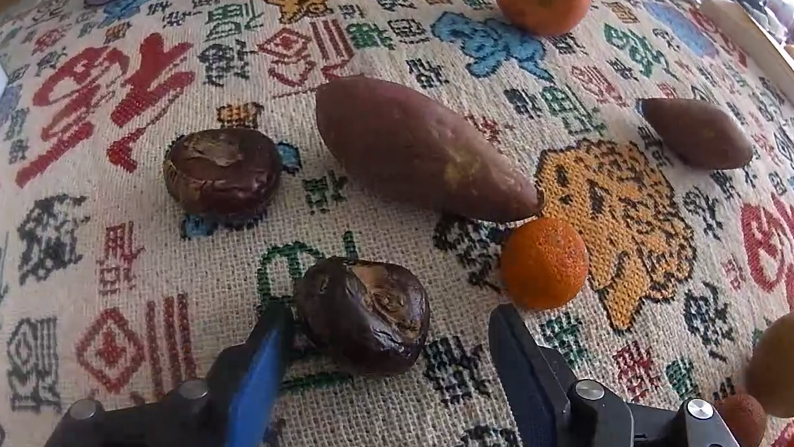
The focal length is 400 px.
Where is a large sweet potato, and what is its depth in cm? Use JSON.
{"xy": [420, 149], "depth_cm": 13.4}
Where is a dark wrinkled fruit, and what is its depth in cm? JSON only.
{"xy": [368, 306], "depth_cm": 10.8}
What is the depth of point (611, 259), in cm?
15.1
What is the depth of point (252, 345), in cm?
9.2
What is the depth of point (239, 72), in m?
0.198
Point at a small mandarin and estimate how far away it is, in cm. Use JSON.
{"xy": [541, 262], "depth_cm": 12.5}
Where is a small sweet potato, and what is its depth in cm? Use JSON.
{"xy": [697, 133], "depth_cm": 17.2}
